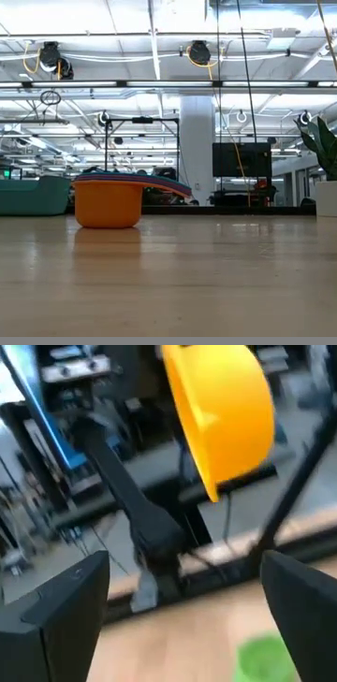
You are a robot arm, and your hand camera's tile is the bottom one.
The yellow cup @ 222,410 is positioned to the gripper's right.
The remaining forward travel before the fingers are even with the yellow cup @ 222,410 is 3.4 cm.
